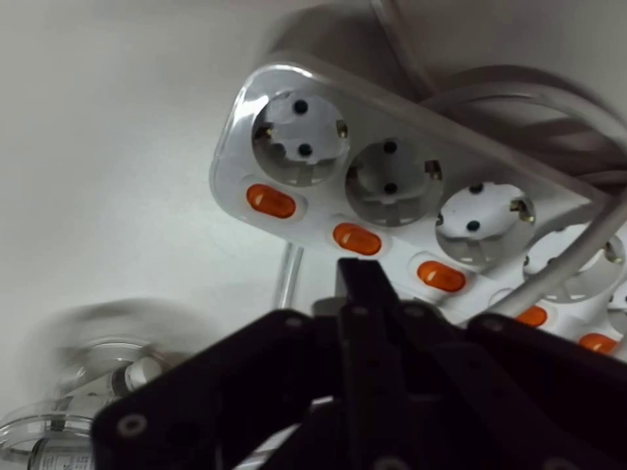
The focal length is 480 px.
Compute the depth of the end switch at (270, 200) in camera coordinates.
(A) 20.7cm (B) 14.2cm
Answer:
(A) 20.7cm
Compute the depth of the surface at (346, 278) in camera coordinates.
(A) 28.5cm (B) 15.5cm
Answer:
(B) 15.5cm
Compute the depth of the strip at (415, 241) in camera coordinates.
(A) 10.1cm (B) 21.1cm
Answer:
(B) 21.1cm
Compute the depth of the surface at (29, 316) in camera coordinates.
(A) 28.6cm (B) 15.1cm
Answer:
(A) 28.6cm
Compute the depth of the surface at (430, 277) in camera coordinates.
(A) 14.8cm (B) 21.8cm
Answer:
(B) 21.8cm
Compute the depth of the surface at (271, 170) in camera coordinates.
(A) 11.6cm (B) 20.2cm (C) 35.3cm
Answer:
(B) 20.2cm
